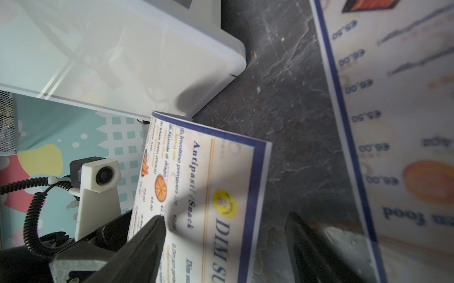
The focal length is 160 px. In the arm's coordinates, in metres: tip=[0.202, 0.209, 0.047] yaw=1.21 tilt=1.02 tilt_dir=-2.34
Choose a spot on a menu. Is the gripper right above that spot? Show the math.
Menu: at (202, 178)
Spot straight below the gripper: (224, 227)
Error right in the image ≈ -0.001 m
Error up in the image ≈ 0.031 m
Image right, in the arm's axes = (cos(yaw), sin(yaw)) = (cos(1.21), sin(1.21)) = (0.353, 0.936)
Image up, in the arm's axes = (-sin(yaw), cos(yaw)) = (-0.936, 0.353)
Move = error right * image right + error up * image up = -0.001 * (0.353, 0.936) + 0.031 * (-0.936, 0.353) = (-0.029, 0.010) m
New position = tip + move = (0.202, 0.209) + (-0.029, 0.010) = (0.173, 0.219) m
Distance to move = sqrt((-0.029)^2 + 0.010^2) = 0.031 m
Lined up (within 0.02 m)? 0.031 >= 0.02, so no
